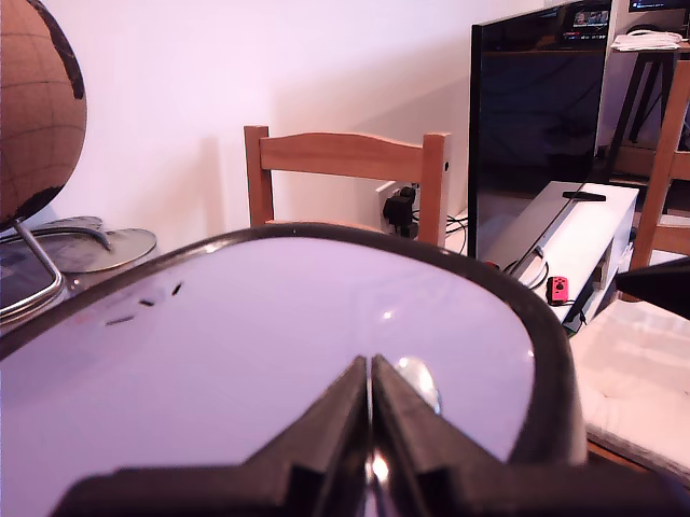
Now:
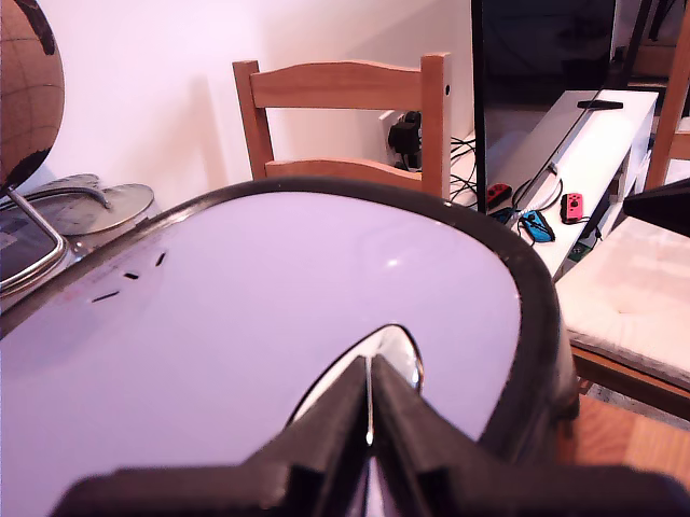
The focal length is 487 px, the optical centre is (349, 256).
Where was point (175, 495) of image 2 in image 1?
on the gripper
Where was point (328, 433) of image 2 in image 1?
on the gripper
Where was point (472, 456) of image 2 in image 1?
on the gripper
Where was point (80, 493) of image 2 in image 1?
on the gripper
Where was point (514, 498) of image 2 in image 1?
on the gripper
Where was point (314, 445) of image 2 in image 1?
on the gripper
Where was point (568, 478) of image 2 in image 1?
on the gripper
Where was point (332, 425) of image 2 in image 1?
on the gripper
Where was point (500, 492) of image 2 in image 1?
on the gripper
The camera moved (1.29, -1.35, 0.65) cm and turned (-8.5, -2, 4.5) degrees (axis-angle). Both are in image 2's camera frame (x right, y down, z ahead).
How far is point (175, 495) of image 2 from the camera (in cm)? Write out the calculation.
Same point in image 1: it moves with the camera, so can't triangulate
Estimated depth ≈ 5.4 cm
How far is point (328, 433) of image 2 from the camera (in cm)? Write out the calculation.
Same point in image 1: it moves with the camera, so can't triangulate
Estimated depth ≈ 8.9 cm
